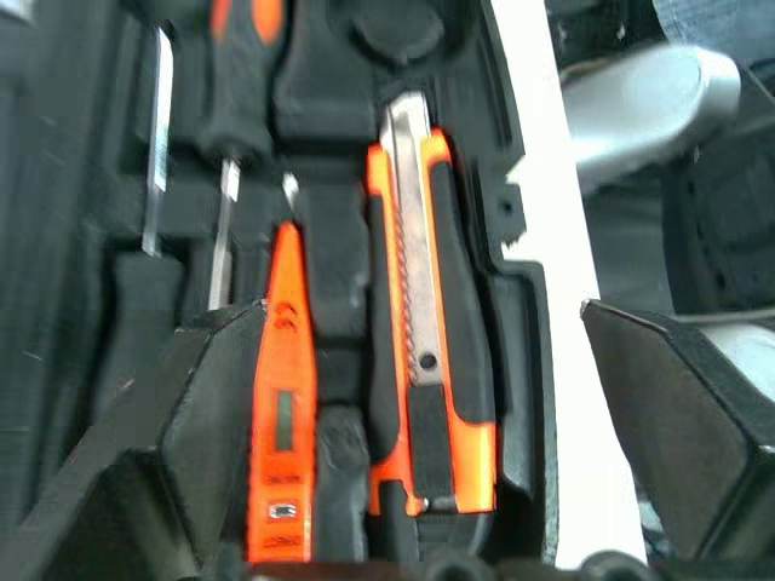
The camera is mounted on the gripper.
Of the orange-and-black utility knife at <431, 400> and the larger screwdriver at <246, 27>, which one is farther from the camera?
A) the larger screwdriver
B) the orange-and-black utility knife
A
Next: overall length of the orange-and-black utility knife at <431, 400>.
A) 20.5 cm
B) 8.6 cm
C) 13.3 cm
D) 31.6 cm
C
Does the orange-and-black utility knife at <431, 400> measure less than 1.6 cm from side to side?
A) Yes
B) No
B
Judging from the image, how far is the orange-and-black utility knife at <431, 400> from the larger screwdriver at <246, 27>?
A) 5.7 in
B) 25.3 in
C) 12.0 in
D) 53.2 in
A
